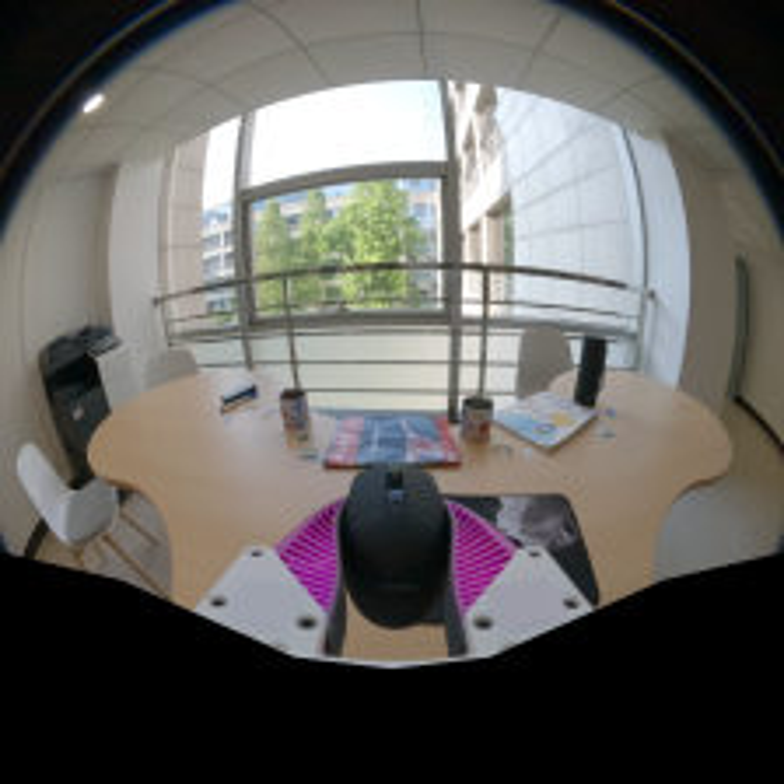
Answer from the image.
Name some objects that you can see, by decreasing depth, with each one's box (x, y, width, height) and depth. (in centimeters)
1. white chair: [514, 326, 60, 73], 148.7 cm
2. white chair: [147, 350, 53, 38], 140.5 cm
3. black cylindrical bottle: [574, 336, 32, 70], 74.2 cm
4. white open book: [494, 392, 101, 60], 73.2 cm
5. mug: [280, 388, 32, 42], 71.6 cm
6. red and blue magazine: [322, 416, 140, 53], 68.5 cm
7. mug: [462, 396, 32, 45], 64.3 cm
8. black mouse pad: [424, 494, 174, 129], 43.6 cm

